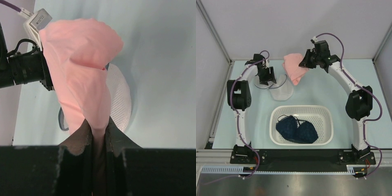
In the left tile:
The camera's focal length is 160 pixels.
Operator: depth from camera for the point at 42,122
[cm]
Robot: 55.8
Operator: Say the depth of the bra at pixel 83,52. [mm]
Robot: 137
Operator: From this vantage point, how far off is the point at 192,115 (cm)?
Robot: 29.0
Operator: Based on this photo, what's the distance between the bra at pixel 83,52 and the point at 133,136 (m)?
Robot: 0.270
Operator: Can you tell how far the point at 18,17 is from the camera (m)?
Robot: 0.596
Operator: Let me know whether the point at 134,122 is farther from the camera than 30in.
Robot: No.
